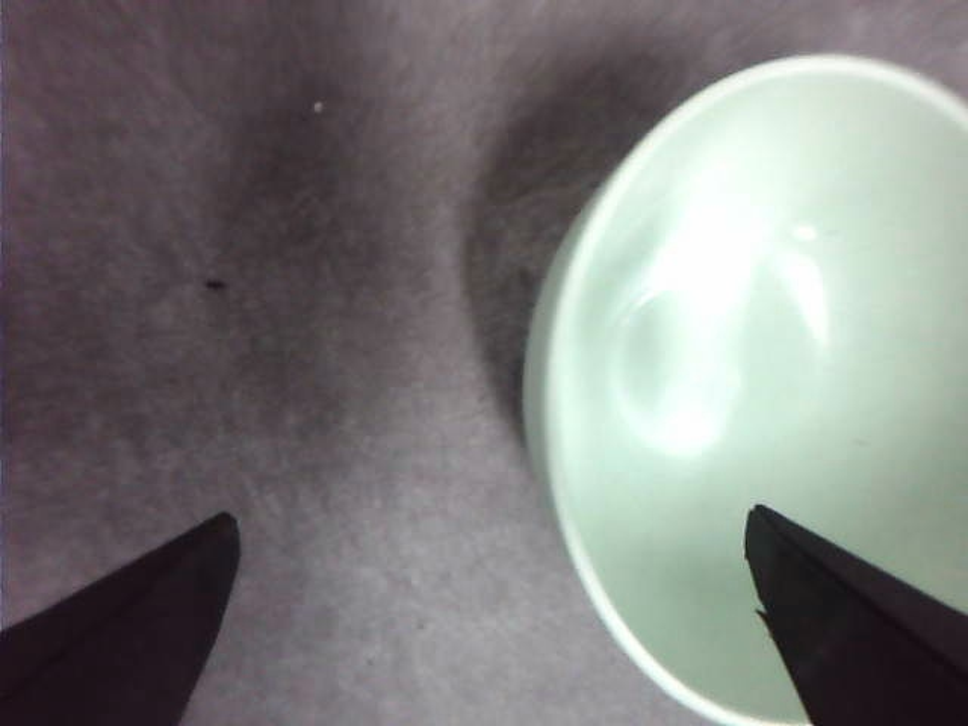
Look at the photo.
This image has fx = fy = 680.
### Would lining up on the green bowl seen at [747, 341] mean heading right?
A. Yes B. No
A.

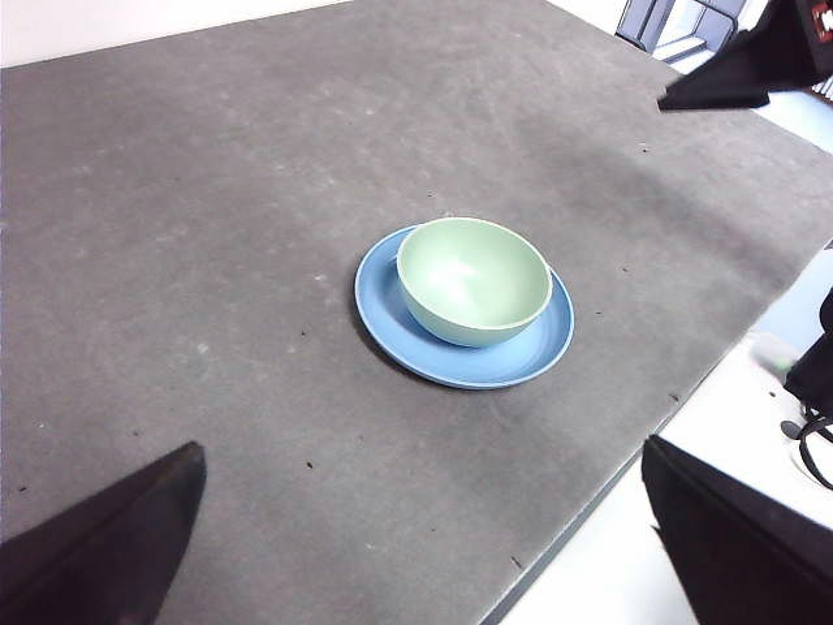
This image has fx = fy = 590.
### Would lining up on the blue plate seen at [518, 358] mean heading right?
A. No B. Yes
B.

